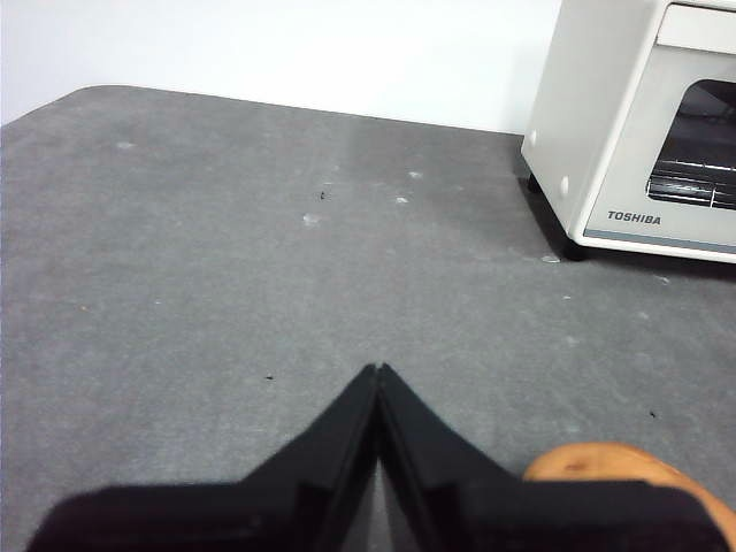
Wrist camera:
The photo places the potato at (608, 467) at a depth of 0.208 m.
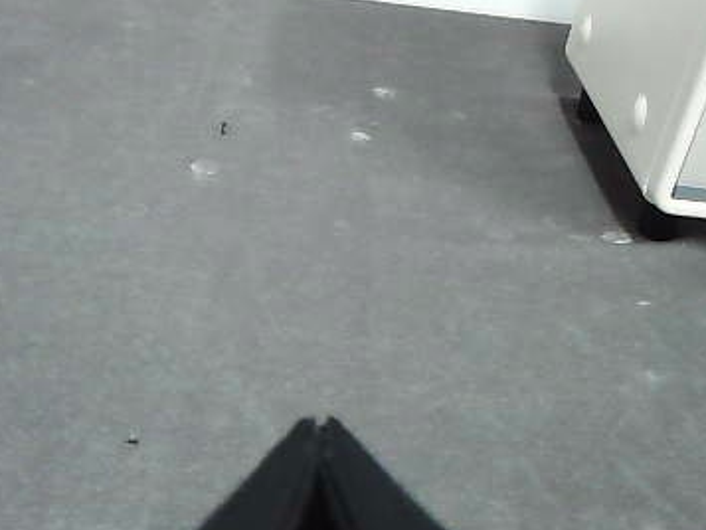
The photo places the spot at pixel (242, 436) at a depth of 0.295 m.
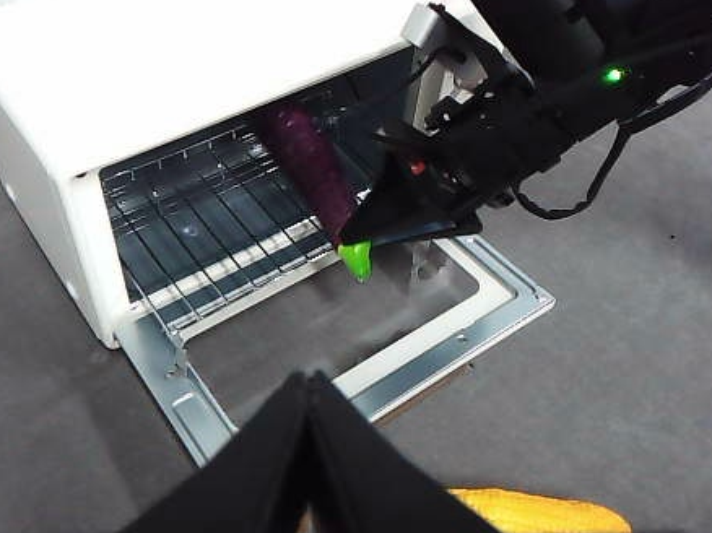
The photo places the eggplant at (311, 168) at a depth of 0.582 m.
